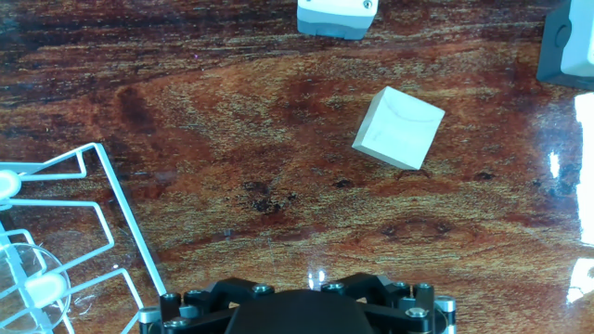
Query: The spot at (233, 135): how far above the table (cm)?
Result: About 0.0 cm.
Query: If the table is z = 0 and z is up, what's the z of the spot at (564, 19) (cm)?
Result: About 3.5 cm.
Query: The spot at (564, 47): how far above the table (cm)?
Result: About 4.1 cm.
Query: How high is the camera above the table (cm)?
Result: About 44.5 cm.
